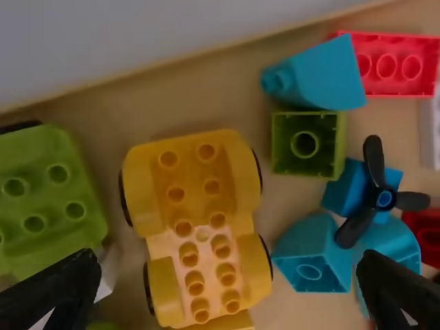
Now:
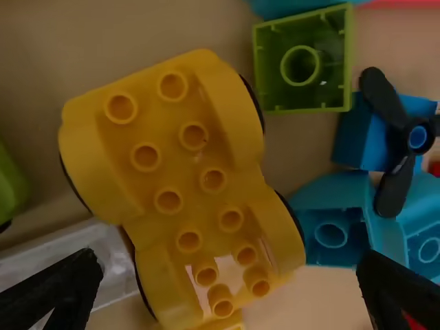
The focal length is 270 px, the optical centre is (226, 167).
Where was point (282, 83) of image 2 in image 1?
[291, 154]
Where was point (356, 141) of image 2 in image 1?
[342, 196]
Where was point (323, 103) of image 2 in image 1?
[319, 173]
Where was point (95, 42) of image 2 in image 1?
[161, 116]
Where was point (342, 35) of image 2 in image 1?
[334, 130]
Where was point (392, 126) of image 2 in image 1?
[368, 189]
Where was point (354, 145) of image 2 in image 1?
[340, 198]
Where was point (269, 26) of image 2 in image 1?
[284, 115]
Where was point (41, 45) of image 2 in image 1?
[124, 117]
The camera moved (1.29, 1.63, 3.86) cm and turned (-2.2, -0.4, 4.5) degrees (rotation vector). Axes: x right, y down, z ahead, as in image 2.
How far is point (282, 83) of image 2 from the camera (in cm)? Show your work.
In image 1: (291, 154)
Lens distortion: small
Corrected for the turn = (291, 154) rotated by (2.2, 0.4, -4.5) degrees = (292, 138)
Parallax in y = 138 − 83 = 55 px
Pixels from centre = 138 − 167 = -29 px
Depth = (focal length × move down − pixels from centre × move ahead) ÷ parallax = (270 × 1.63 − (-29) × 3.86) ÷ 55 = (440.1 − (-111.94)) ÷ 55 = 552.04 ÷ 55 = 10.0 cm
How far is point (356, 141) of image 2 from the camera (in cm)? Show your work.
In image 1: (342, 196)
Lens distortion: small
Corrected for the turn = (342, 196) rotated by (2.2, 0.4, -4.5) degrees = (345, 176)
Parallax in y = 176 − 141 = 35 px
Pixels from centre = 176 − 167 = 9 px
Depth = (focal length × move down − pixels from centre × move ahead) ÷ parallax = (270 × 1.63 − 9 × 3.86) ÷ 35 = (440.1 − 34.74) ÷ 35 = 405.36 ÷ 35 = 11.6 cm
